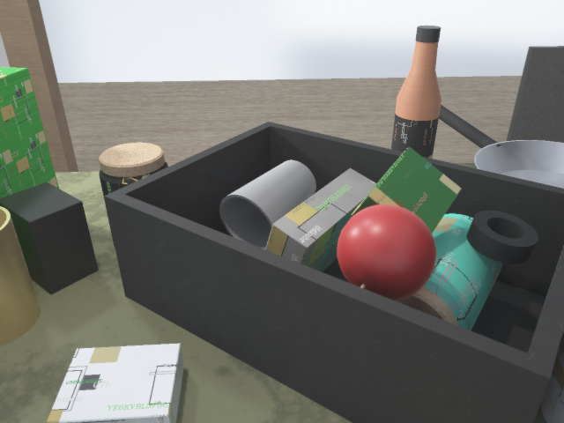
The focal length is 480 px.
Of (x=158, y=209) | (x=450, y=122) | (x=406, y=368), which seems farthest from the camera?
(x=450, y=122)

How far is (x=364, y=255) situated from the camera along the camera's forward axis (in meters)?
0.337

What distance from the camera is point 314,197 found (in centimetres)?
48.6

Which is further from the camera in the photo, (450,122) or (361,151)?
(450,122)

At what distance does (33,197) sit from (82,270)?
94 mm

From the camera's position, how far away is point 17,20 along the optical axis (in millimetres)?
1697

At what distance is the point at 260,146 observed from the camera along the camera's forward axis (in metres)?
0.613

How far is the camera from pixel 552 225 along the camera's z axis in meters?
0.465

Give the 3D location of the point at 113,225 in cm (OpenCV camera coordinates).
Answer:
(-16.3, 1.3, 46.0)

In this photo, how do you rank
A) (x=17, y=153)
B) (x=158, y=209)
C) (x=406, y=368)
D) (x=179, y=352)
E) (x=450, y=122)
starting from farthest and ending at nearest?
(x=450, y=122)
(x=17, y=153)
(x=158, y=209)
(x=179, y=352)
(x=406, y=368)

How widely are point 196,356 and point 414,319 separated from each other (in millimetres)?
218

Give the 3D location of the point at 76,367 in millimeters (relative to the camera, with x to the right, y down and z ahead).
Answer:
(-165, 125, 382)

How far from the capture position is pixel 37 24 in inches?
68.51

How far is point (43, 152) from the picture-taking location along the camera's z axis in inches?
23.50

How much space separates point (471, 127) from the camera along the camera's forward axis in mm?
805

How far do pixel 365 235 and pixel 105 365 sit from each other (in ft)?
0.764

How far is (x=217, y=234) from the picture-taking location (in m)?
0.387

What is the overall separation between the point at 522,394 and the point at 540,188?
0.252 meters

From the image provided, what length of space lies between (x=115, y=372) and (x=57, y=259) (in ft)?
0.585

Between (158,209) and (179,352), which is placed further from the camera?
(158,209)

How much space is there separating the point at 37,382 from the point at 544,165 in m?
0.763

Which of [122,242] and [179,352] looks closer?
[179,352]

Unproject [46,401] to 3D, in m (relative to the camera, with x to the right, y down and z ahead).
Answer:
(-0.193, 0.155, 0.390)
